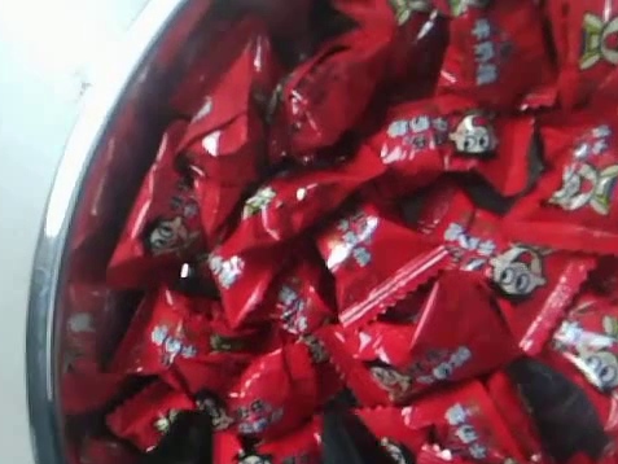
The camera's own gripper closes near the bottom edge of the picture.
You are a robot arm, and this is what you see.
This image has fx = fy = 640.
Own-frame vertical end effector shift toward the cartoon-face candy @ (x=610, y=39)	up
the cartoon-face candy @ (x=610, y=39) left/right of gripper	right
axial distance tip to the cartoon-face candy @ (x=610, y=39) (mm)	38
